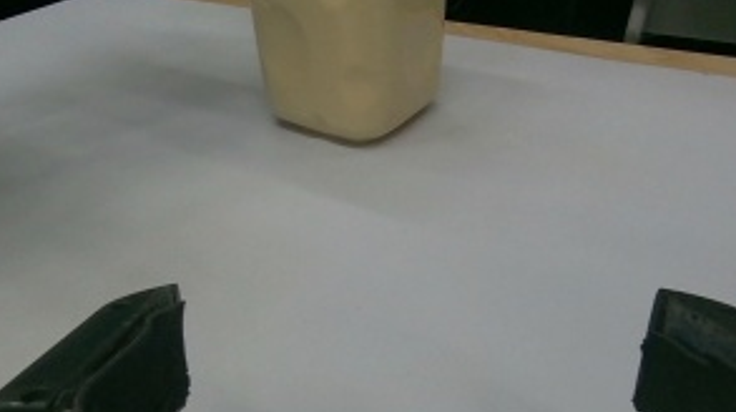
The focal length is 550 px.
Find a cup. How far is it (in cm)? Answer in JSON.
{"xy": [350, 54], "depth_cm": 25.9}
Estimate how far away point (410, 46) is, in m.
0.28
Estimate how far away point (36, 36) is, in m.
0.49
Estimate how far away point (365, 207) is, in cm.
25.3
